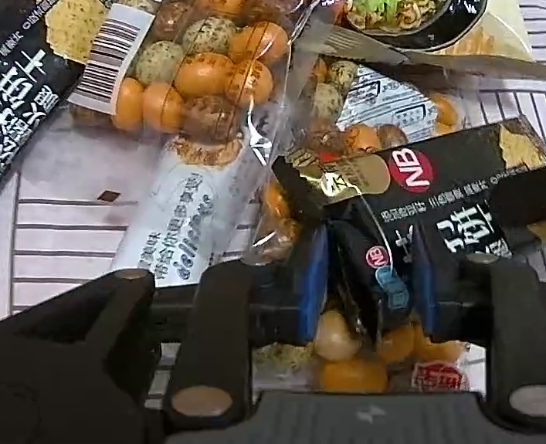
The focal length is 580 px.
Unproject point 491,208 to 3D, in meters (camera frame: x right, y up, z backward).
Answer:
(0.066, 0.003, -0.168)

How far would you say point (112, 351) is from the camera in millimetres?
80

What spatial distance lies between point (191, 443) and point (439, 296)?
0.191 ft

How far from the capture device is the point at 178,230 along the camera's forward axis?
0.597 ft

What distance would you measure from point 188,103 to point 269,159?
0.034m

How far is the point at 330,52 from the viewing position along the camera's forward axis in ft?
0.753

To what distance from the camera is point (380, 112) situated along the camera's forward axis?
8.89 inches

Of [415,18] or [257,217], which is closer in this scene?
[257,217]

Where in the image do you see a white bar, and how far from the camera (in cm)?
(187, 199), 18.7 cm

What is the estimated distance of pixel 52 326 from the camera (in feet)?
0.283

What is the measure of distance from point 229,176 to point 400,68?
113 millimetres

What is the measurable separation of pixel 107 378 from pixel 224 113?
0.433ft

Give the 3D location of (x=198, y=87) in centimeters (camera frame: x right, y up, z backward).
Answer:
(-2.6, 4.5, -19.3)

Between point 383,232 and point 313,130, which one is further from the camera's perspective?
point 313,130

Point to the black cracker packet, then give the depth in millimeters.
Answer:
[422, 191], 170 millimeters

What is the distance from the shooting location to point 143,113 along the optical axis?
0.653ft

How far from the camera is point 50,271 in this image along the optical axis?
19.6 centimetres

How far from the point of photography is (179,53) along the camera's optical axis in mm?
199

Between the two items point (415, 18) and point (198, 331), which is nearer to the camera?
point (198, 331)
